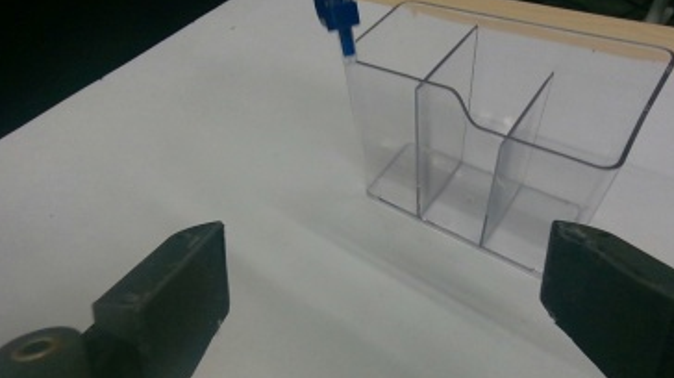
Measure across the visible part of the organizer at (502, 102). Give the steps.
Physical span ≈ 11.4 cm
Opposite edges: (435, 227), (528, 25)
Span in pixels = √((528 - 435)² + (227 - 25)²) = 222 px
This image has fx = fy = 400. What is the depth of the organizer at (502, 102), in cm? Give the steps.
Depth = focal length × physical span / span in pixels = 400 × 11.4 / 222 = 20.5 cm
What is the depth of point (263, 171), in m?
0.30
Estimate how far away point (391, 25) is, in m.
0.21
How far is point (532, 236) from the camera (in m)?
0.19
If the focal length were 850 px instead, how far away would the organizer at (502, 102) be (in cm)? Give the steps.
Depth = focal length × physical span / span in pixels = 850 × 11.4 / 222 = 43.6 cm
